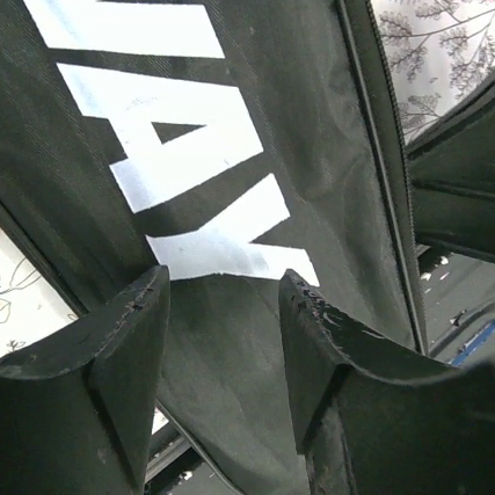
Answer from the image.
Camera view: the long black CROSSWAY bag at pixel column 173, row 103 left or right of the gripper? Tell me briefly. Should be left.
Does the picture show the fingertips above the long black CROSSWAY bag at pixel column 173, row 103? No.
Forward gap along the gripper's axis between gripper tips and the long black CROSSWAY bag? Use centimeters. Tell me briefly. 4.2cm in the pointing direction.
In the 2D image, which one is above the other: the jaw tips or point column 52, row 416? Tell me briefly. In the 2D image, the jaw tips are above point column 52, row 416.
